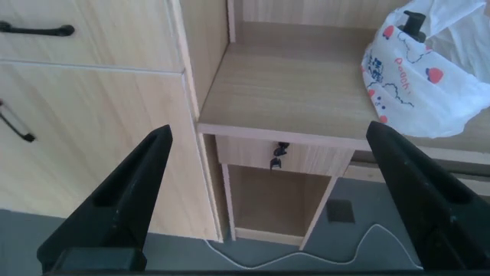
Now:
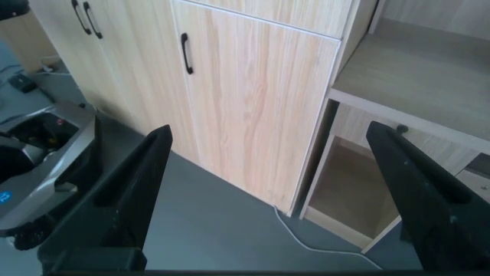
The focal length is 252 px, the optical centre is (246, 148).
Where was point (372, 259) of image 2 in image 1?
[310, 252]
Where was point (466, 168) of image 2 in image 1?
[351, 163]
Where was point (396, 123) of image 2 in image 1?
[275, 141]
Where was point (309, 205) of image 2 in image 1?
[236, 226]
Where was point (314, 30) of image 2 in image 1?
[148, 67]
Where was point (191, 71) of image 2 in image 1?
[31, 138]
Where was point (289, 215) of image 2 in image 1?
[221, 241]
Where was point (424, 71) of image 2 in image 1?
[290, 74]
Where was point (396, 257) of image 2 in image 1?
[329, 241]
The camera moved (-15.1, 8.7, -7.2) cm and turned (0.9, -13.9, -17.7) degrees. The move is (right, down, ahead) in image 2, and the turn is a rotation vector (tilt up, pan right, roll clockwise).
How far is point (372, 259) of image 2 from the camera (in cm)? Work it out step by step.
Same point in image 1: (310, 252)
Lens distortion: small
Corrected for the turn = (310, 252) rotated by (-0.9, 13.9, 17.7) degrees = (340, 291)
Parallax in x = 340 - 372 = -32 px
Pixels from centre = 340 - 246 = 94 px
Depth = (focal length * move right - pixels from centre * move ahead) / parallax = (252 * (-15.1) - 94 * (-7.2)) / (-32) = (-3805.2 - (-676.8)) / (-32) = -3128.4 / (-32) = 97.8 cm
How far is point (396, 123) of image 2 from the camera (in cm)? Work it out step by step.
Same point in image 1: (275, 141)
Lens distortion: small
Corrected for the turn = (275, 141) rotated by (-0.9, 13.9, 17.7) degrees = (339, 164)
Parallax in x = 339 - 396 = -57 px
Pixels from centre = 339 - 246 = 93 px
Depth = (focal length * move right - pixels from centre * move ahead) / parallax = (252 * (-15.1) - 93 * (-7.2)) / (-57) = (-3805.2 - (-669.6)) / (-57) = -3135.6 / (-57) = 55.0 cm
